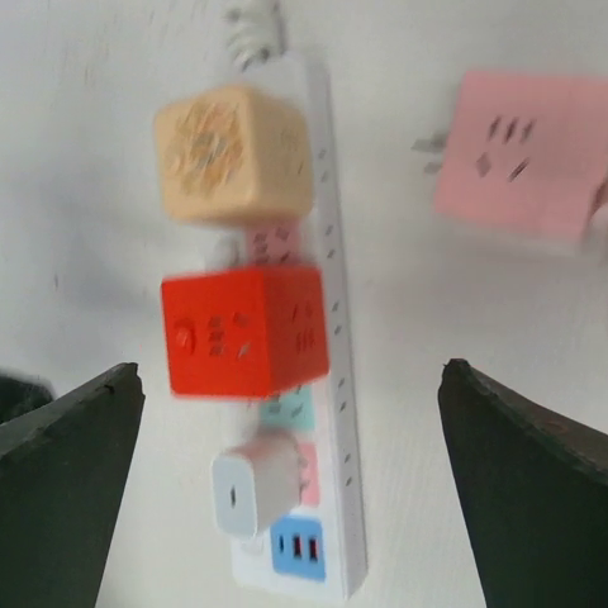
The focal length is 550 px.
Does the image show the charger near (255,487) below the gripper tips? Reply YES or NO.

YES.

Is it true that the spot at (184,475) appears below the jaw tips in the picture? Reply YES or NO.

YES.

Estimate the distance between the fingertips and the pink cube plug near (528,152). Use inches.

5.2 inches.

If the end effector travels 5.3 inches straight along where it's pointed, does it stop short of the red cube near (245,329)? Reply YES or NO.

NO.

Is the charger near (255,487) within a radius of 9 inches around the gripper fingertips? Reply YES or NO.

YES.

